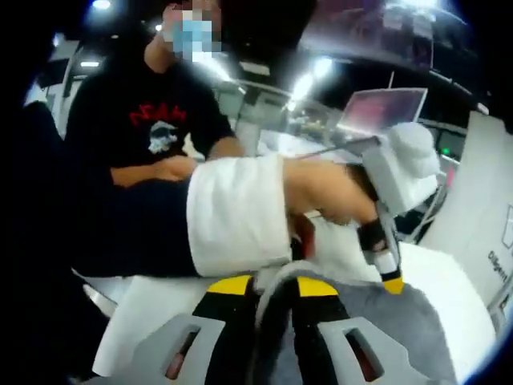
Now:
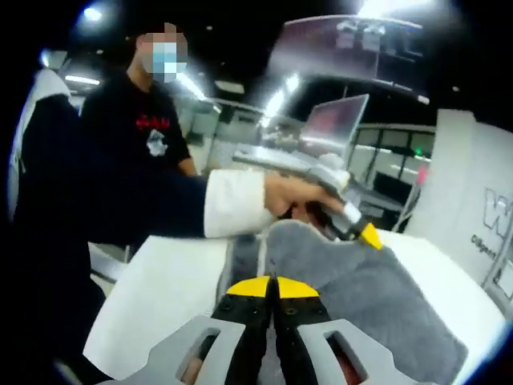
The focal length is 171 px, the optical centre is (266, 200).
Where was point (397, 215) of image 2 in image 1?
[420, 216]
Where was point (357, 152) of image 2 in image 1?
hidden
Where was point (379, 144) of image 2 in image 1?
hidden
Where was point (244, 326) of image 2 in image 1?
on the gripper
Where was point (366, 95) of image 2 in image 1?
[425, 90]
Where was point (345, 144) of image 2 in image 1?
hidden
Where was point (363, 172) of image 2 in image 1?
hidden
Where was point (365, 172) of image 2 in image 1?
hidden
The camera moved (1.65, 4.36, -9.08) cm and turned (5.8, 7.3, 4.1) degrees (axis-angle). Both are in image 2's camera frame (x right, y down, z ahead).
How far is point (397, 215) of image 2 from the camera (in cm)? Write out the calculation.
In image 1: (420, 216)
Lens distortion: too large to triangulate
Estimated depth ~ 202.2 cm
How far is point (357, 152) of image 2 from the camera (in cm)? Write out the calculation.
In image 1: hidden, so can't triangulate
Estimated depth ~ 406.4 cm
